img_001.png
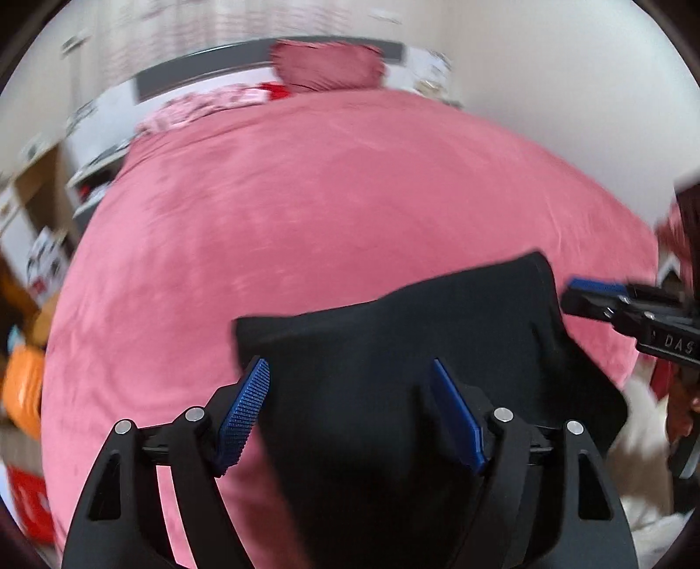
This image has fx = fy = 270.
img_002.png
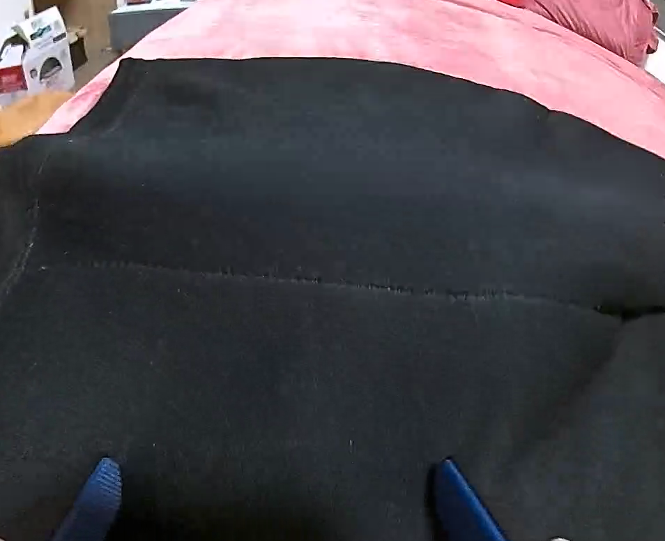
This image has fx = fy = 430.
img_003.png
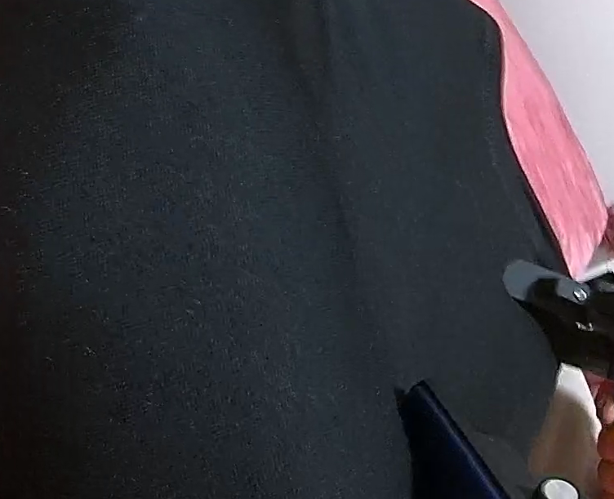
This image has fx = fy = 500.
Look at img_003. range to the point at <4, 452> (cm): 7.3
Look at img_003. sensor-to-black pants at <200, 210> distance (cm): 8.8
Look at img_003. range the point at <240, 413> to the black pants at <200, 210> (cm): 3.6
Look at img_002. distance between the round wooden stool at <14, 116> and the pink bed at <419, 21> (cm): 81.5
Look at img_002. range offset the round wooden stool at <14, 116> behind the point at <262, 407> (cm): 59.1
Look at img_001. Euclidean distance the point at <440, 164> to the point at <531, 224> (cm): 22.7
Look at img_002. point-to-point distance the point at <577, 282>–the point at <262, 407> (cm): 13.6
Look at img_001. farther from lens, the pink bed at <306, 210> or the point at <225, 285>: pink bed at <306, 210>
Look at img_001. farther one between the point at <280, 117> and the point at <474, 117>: point at <474, 117>
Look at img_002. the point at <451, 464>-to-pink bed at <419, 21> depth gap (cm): 37.3
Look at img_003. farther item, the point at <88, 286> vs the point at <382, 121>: point at <382, 121>
